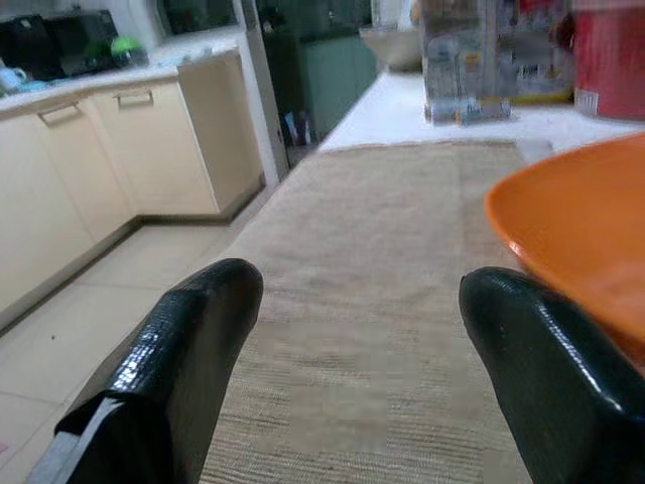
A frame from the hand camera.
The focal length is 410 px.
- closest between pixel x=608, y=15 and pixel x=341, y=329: pixel x=341, y=329
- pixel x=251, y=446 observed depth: 116 mm
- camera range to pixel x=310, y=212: 250 mm
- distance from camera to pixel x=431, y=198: 244 mm
